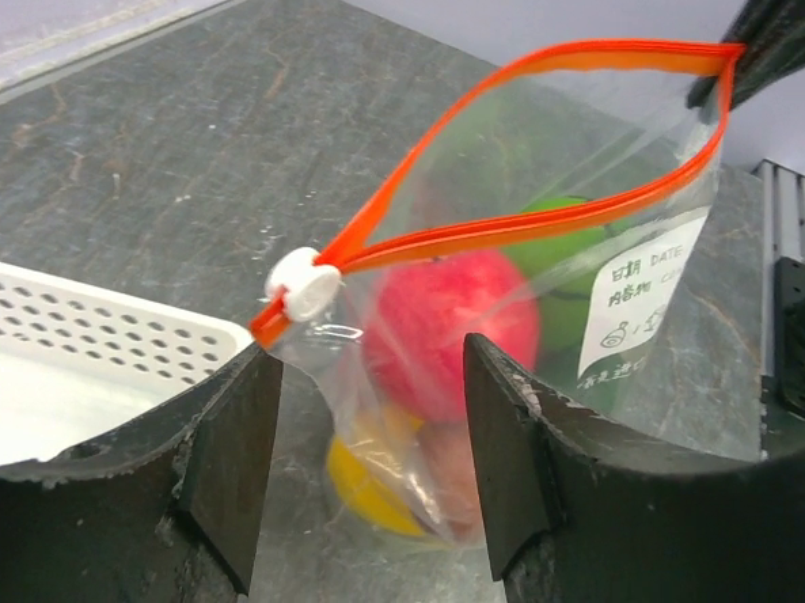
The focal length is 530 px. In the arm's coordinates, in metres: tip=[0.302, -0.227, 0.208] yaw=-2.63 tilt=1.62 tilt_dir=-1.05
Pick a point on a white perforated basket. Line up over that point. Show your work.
White perforated basket: at (49, 361)
Spot straight below the gripper: (327, 547)
Error right in the picture ≈ -0.179 m
Error up in the picture ≈ 0.095 m
Picture right, in the arm's axes = (cos(yaw), sin(yaw)) = (cos(-2.63), sin(-2.63)) = (-0.872, -0.490)
Picture up, in the arm's axes = (-sin(yaw), cos(yaw)) = (0.490, -0.872)
Move = error right × picture right + error up × picture up = -0.179 × (-0.872, -0.490) + 0.095 × (0.490, -0.872) = (0.203, 0.005) m
New position = tip + move = (0.302, -0.227) + (0.203, 0.005) = (0.505, -0.222) m
Length of the move = √(0.203² + 0.005²) = 0.203 m
Lined up to begin with (within 0.02 m)? 0.203 ≥ 0.02, so no
